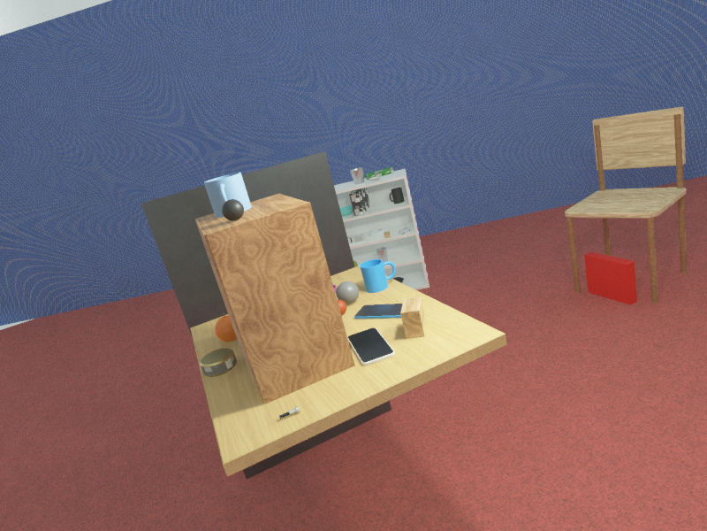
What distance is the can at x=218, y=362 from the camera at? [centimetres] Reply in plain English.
117.6cm.
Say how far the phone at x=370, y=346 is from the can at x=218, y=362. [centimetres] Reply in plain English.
Just about 37.2cm.
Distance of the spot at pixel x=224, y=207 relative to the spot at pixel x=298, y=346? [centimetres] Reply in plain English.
roughly 31.7cm
